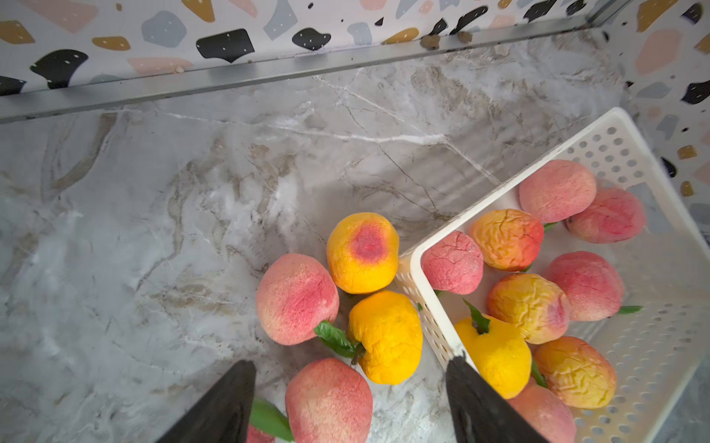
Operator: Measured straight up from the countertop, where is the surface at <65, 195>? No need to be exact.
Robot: Its height is 0 millimeters.
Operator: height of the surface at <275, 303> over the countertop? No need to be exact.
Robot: Its height is 63 millimeters.
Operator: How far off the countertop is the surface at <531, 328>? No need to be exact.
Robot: Its height is 57 millimeters.
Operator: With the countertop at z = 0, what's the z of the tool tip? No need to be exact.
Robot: The tips are 161 millimeters up.
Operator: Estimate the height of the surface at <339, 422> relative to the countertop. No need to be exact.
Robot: Its height is 70 millimeters.
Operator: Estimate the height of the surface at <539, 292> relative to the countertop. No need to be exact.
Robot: Its height is 62 millimeters.
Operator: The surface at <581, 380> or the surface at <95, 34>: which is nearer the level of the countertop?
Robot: It's the surface at <95, 34>.
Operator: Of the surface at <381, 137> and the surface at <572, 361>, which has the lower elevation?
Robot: It's the surface at <381, 137>.
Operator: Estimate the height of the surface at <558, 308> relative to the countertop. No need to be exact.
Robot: It's 65 millimeters up.
